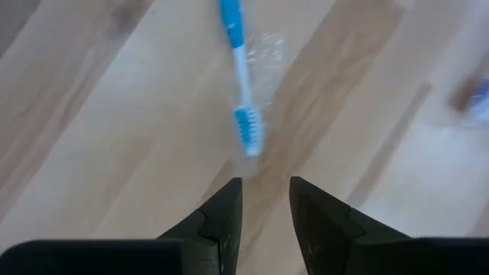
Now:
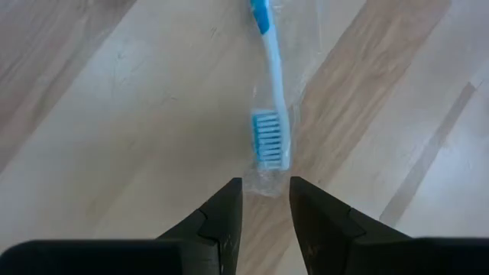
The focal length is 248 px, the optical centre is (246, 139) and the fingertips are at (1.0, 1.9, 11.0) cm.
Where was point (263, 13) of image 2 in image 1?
[237, 32]
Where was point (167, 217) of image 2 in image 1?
[165, 205]
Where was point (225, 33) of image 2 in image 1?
[209, 49]
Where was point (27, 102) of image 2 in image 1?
[55, 115]
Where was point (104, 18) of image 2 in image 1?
[109, 47]
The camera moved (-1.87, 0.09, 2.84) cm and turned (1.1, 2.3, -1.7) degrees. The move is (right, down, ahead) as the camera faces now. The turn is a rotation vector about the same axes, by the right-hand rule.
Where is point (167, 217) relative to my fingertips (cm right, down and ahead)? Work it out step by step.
In image 1: (165, 205)
Lens distortion: small
Corrected for the turn = (165, 205) rotated by (-1.1, -2.3, 1.7) degrees = (151, 208)
Shift in x = 151 - 167 = -16 px
Pixels from centre = 151 - 246 = -95 px
Depth = (focal length * move right - pixels from centre * move ahead) / shift = (248 * (-1.87) - (-95) * 2.84) / (-16) = (-463.76 - (-269.8)) / (-16) = -193.96 / (-16) = 12.1 cm
Right of the camera = (x - centre x) * depth / focal length = (167 - 246) * 12.1 / 248 = -3.9 cm
Down from the camera = (y - centre y) * depth / focal length = (217 - 139) * 12.1 / 248 = 3.8 cm
Offset = (right, down, depth) - fingertips = (-3.9, 3.8, 12.1) - (1.0, 1.9, 11.0) = (-4.9, 1.9, 1.1) cm
Would the fingertips close on that exact spot? no
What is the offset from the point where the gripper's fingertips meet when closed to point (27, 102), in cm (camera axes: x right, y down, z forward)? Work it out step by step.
In image 1: (55, 115)
Lens distortion: small
Corrected for the turn = (55, 115) rotated by (-1.1, -2.3, 1.7) degrees = (40, 113)
Shift in x = 40 - 27 = 13 px
Pixels from centre = 40 - 246 = -206 px
Depth = (focal length * move right - pixels from centre * move ahead) / shift = (248 * (-1.87) - (-206) * 2.84) / 13 = (-463.76 - (-585.04)) / 13 = 121.28 / 13 = 9.3 cm
Right of the camera = (x - centre x) * depth / focal length = (27 - 246) * 9.3 / 248 = -8.2 cm
Down from the camera = (y - centre y) * depth / focal length = (102 - 139) * 9.3 / 248 = -1.4 cm
Offset = (right, down, depth) - fingertips = (-8.2, -1.4, 9.3) - (1.0, 1.9, 11.0) = (-9.2, -3.3, -1.7) cm
Would the fingertips close on that exact spot? no
